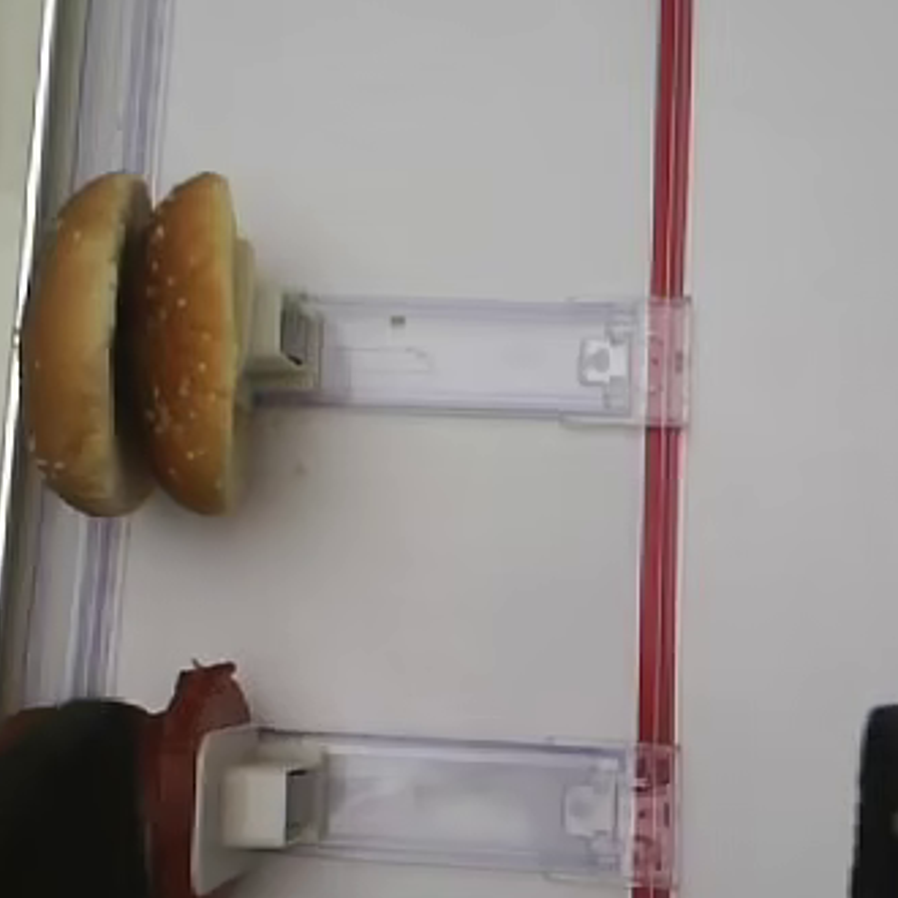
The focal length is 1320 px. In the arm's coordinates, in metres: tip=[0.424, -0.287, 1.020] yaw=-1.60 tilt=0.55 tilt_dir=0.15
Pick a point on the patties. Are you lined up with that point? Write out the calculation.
Patties: pixel (186, 768)
Where the gripper would land: (587, 707)
Error right in the picture ≈ -0.095 m
Error up in the picture ≈ -0.013 m
Picture right, in the arm's axes = (cos(yaw), sin(yaw)) = (cos(-1.60), sin(-1.60)) = (-0.029, -1.000)
Picture up, in the arm's axes = (-sin(yaw), cos(yaw)) = (1.000, -0.029)
Move = error right × picture right + error up × picture up = -0.095 × (-0.029, -1.000) + (-0.013) × (1.000, -0.029) = (-0.010, 0.095) m
Goal = tip + move = (0.424, -0.287) + (-0.010, 0.095) = (0.414, -0.192) m
Length of the move = √((-0.010)² + 0.095²) = 0.096 m
Lined up (within 0.02 m)? 0.096 ≥ 0.02, so no
